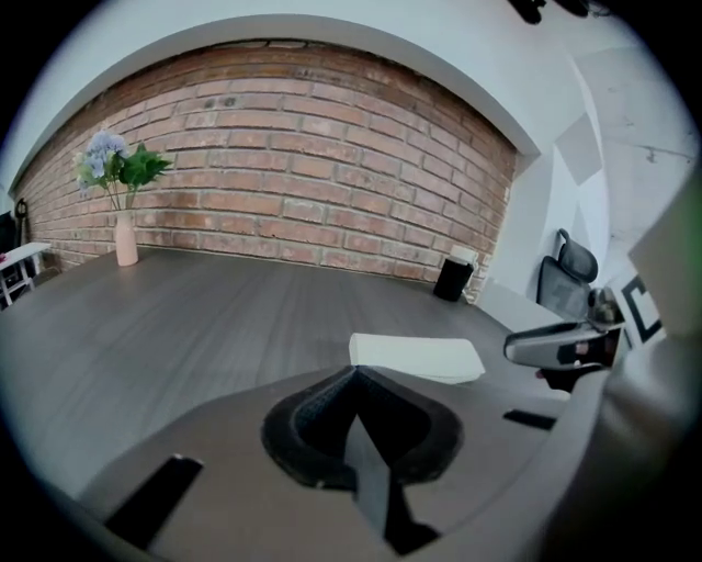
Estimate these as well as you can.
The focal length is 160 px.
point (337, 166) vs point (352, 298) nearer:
Point (352, 298).
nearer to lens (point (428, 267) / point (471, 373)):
Point (471, 373).
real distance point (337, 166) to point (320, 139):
85 mm.
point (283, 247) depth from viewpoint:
438 mm.
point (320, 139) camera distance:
351 mm.
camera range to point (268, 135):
319 mm.
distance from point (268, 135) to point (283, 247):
309 mm.
